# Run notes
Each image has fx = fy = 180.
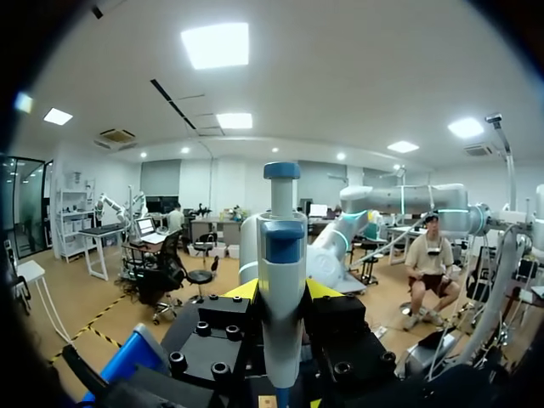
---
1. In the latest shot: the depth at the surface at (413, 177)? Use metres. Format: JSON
{"answer_m": 5.23}
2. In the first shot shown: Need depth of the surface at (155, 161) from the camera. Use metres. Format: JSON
{"answer_m": 4.79}
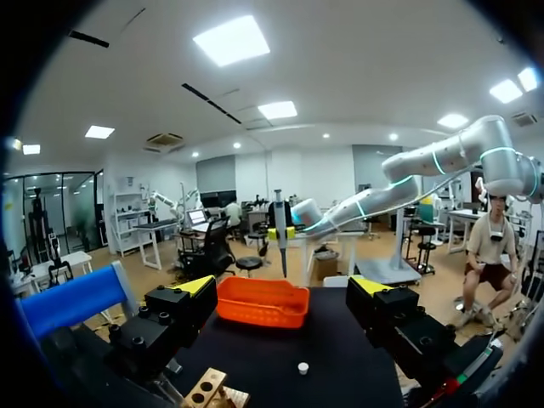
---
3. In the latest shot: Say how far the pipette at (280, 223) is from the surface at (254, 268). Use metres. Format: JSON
{"answer_m": 1.64}
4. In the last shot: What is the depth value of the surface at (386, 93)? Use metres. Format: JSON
{"answer_m": 1.97}
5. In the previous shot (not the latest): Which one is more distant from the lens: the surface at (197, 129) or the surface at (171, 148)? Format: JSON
{"answer": "surface at (171, 148)"}
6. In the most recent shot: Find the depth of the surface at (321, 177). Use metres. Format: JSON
{"answer_m": 5.03}
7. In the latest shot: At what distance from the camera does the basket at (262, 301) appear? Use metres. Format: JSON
{"answer_m": 0.58}
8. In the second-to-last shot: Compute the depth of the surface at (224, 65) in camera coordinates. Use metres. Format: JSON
{"answer_m": 1.27}
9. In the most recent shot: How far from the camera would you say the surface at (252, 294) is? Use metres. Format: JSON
{"answer_m": 0.59}
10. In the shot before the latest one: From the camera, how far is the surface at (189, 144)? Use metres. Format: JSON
{"answer_m": 3.56}
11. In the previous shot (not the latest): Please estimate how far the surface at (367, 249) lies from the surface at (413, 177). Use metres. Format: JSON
{"answer_m": 4.72}
